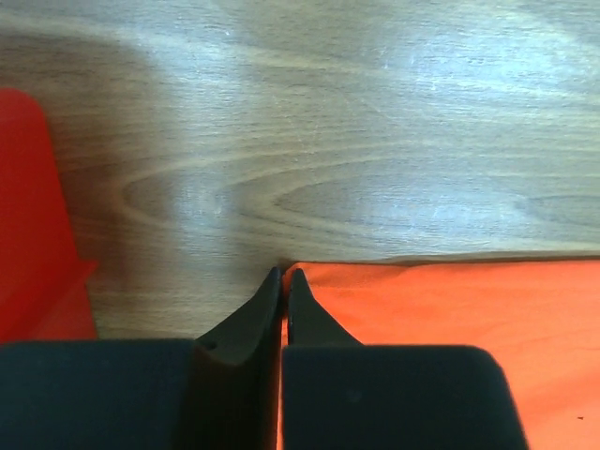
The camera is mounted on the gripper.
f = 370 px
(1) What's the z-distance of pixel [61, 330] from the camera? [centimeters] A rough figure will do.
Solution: approx. 12cm
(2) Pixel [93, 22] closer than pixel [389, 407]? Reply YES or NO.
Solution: NO
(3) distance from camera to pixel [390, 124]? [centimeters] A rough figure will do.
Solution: approx. 13cm
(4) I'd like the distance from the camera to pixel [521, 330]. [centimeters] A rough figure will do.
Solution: approx. 17cm
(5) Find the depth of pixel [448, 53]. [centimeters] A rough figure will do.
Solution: approx. 12cm
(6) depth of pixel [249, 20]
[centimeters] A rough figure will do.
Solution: approx. 11cm
